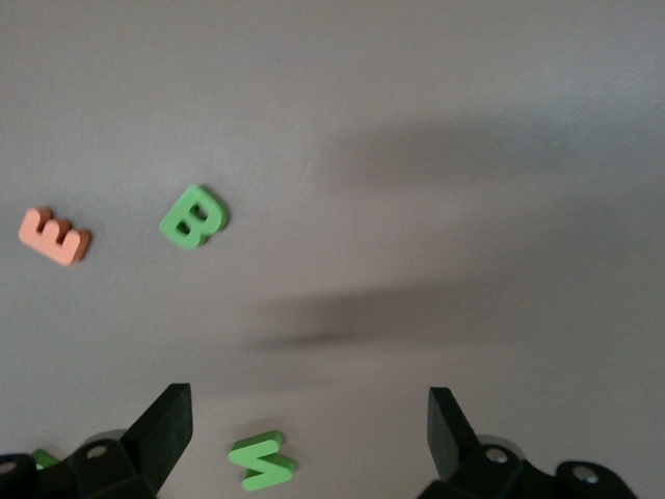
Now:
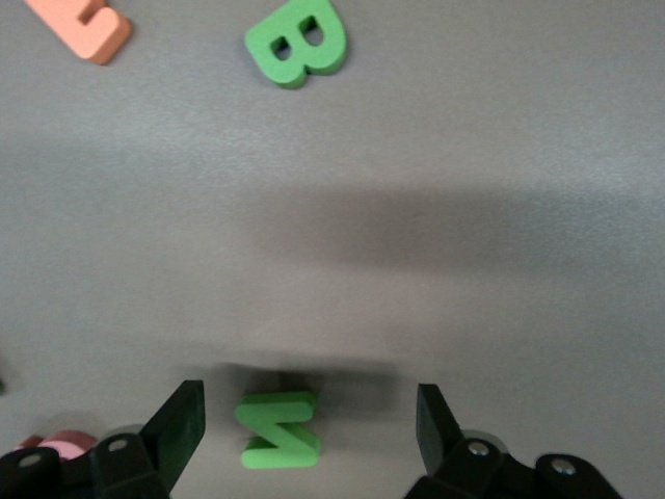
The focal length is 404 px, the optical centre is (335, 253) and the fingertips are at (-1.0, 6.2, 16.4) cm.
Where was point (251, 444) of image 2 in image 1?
[245, 475]
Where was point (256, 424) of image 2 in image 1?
[244, 461]
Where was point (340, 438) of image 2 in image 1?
[306, 457]
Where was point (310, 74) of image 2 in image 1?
[206, 238]
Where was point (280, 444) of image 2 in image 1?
[264, 471]
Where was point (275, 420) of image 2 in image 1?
[256, 456]
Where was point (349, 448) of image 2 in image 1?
[313, 463]
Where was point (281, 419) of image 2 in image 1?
[259, 454]
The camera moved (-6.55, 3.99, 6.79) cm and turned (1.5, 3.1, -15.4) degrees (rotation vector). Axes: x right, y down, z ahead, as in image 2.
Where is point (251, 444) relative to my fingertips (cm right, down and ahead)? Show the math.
Match in image 1: (245, 475)
Lens distortion: small
With the camera's turn undone = (245, 475) rotated by (-1.5, -3.1, 15.4) degrees = (161, 457)
Shift in x = 161 - 251 = -90 px
Pixels from centre = 161 - 335 = -174 px
Depth = (focal length * move right - pixels from centre * move ahead) / shift = (404 * (-6.55) - (-174) * 6.79) / (-90) = (-2646.2 - (-1181.46)) / (-90) = -1464.74 / (-90) = 16.3 cm
Right of the camera = (x - centre x) * depth / focal length = (251 - 335) * 16.3 / 404 = -3.4 cm
Down from the camera = (y - centre y) * depth / focal length = (444 - 253) * 16.3 / 404 = 7.7 cm
From the fingertips = (right, down, depth) - fingertips = (-3.4, 7.7, 16.3) - (-1.0, 6.2, 16.4) = (-2.4, 1.5, -0.1) cm
If I closed now, would that point be between the fingertips? maybe
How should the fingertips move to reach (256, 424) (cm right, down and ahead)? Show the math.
Match in image 1: (244, 461)
Lens distortion: small
With the camera's turn undone = (244, 461) rotated by (-1.5, -3.1, 15.4) degrees = (164, 442)
Shift in x = 164 - 256 = -92 px
Pixels from centre = 164 - 335 = -171 px
Depth = (focal length * move right - pixels from centre * move ahead) / shift = (404 * (-6.55) - (-171) * 6.79) / (-92) = (-2646.2 - (-1161.09)) / (-92) = -1485.11 / (-92) = 16.1 cm
Right of the camera = (x - centre x) * depth / focal length = (256 - 335) * 16.1 / 404 = -3.1 cm
Down from the camera = (y - centre y) * depth / focal length = (424 - 253) * 16.1 / 404 = 6.8 cm
From the fingertips = (right, down, depth) - fingertips = (-3.1, 6.8, 16.1) - (-1.0, 6.2, 16.4) = (-2.1, 0.6, -0.3) cm
If I closed now, would that point be between the fingertips? maybe
